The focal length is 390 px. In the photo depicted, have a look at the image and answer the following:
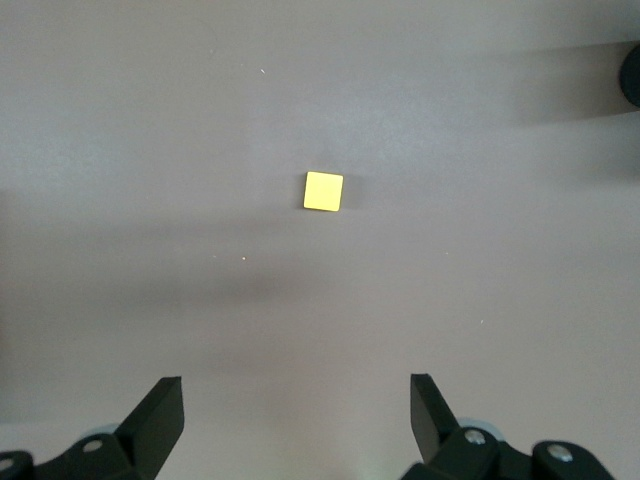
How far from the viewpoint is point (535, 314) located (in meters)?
0.615

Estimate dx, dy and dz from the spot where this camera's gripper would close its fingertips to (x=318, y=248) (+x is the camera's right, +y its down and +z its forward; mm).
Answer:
(5, -49, 429)

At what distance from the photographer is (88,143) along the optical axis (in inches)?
22.06

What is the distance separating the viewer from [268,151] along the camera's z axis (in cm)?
56.5

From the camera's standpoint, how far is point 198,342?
0.621 metres

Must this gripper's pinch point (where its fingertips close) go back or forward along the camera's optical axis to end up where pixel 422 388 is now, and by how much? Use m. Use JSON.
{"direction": "back", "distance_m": 0.029}

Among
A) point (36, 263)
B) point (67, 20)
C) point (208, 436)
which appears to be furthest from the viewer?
point (208, 436)

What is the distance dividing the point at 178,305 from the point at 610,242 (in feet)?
2.233

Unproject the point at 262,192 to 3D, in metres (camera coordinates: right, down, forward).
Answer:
(-0.089, -0.073, 0.576)

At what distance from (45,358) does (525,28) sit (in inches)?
34.91

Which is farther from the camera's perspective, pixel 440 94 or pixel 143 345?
pixel 143 345

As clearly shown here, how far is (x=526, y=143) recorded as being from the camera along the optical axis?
564 millimetres

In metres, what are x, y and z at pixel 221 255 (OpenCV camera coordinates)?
(-0.155, 0.021, 0.594)

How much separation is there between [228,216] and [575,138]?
0.526 meters

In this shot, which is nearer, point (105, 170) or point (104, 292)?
point (105, 170)

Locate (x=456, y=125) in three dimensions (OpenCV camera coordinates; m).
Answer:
(0.194, -0.168, 0.559)

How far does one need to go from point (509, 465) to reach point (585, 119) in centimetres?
61.5

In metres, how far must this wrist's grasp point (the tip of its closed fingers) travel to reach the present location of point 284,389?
0.512

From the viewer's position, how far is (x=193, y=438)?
2.147 ft

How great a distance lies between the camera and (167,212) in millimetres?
581

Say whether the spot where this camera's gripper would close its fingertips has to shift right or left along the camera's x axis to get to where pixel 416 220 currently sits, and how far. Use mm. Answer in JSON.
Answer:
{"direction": "right", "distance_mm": 153}

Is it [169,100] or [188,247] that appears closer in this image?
[169,100]

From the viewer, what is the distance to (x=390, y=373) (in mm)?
634

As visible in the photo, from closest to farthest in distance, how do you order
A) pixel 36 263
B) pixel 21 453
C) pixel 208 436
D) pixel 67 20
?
pixel 21 453, pixel 67 20, pixel 36 263, pixel 208 436

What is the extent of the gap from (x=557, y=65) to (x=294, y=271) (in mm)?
482

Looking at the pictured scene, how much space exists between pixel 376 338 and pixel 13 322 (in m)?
0.582

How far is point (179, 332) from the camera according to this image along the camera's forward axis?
2.027 feet
